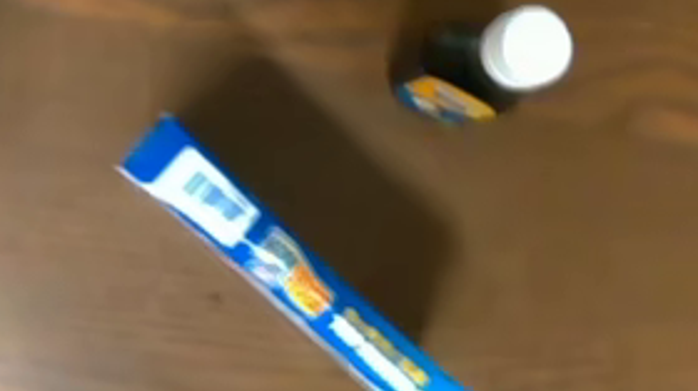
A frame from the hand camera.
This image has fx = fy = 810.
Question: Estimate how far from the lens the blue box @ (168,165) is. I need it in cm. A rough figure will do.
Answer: 28cm

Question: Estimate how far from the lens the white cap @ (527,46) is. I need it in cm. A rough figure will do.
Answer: 31cm

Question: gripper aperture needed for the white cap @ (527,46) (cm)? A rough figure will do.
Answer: 3cm

